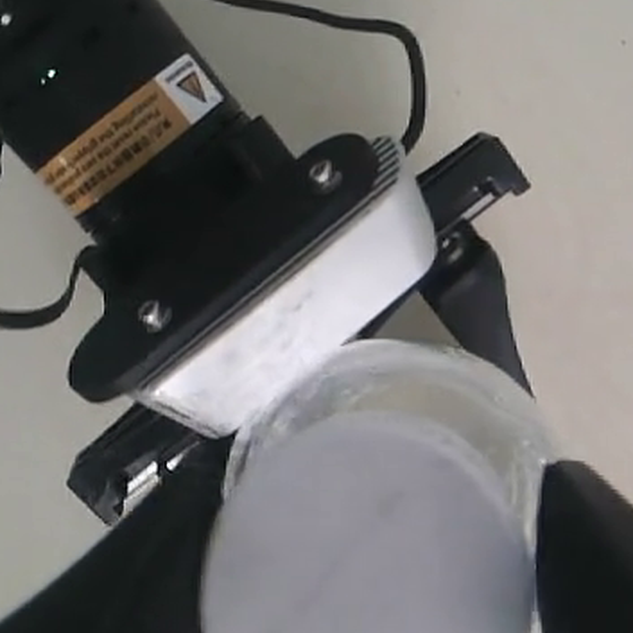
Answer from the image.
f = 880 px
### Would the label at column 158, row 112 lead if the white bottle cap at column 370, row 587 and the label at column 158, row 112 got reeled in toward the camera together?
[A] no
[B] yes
[A]

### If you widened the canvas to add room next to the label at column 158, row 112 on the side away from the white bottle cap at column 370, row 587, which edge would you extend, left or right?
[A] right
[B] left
[B]

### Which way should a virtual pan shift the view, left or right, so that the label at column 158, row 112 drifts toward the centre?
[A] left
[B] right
[A]

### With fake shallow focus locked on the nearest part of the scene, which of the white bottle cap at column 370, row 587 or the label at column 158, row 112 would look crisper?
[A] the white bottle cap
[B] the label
[A]

